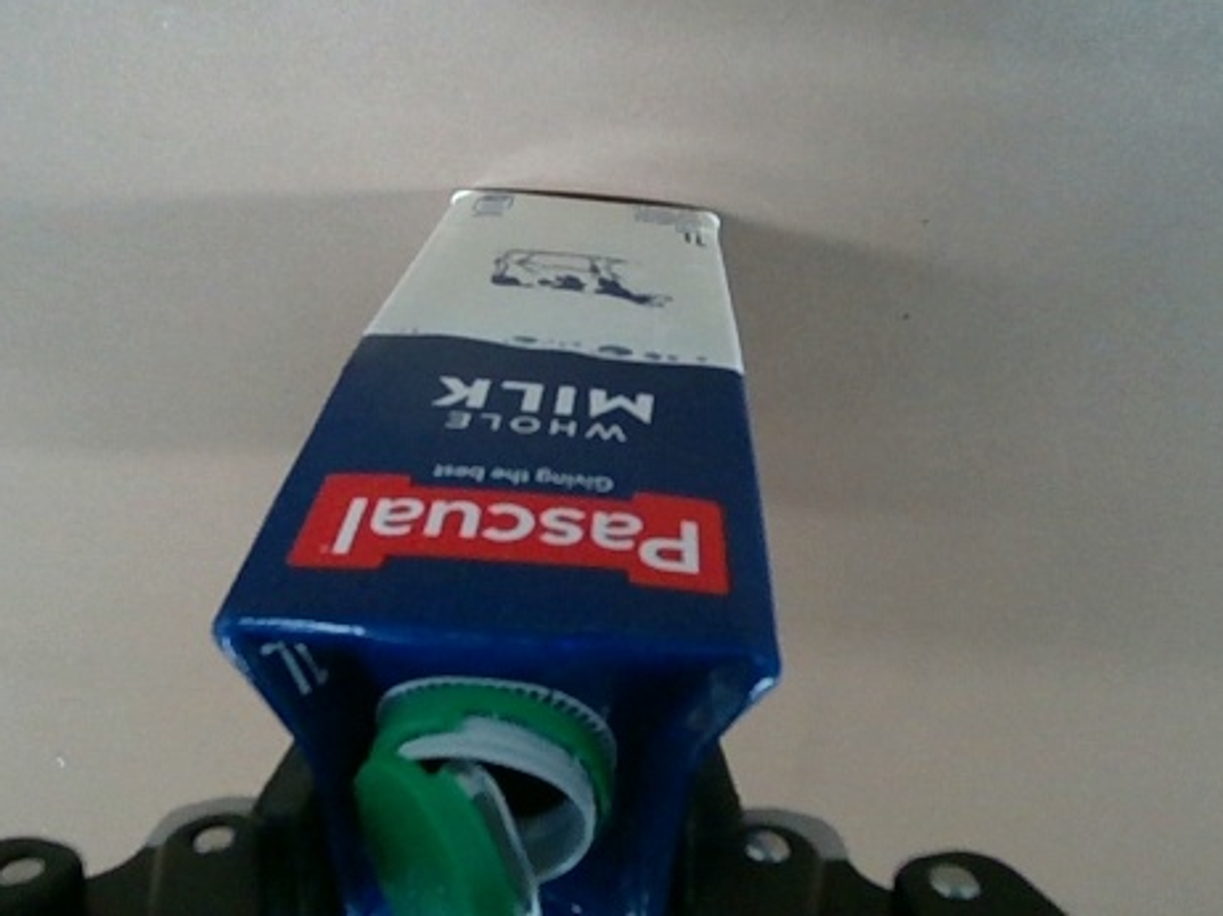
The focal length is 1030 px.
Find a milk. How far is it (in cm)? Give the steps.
Location: (546, 551)
Endpoints: (222, 640), (768, 574)
Span in pixels = sqrt((768 - 222)^2 + (640 - 574)^2) = 550 px
True span: about 6.7 cm
Distance from the camera = focal length * true span / span in pixels = 1030 * 6.7 / 550 = 12.5 cm
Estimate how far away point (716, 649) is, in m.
0.119
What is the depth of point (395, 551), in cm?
13.0
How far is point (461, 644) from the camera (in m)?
0.118
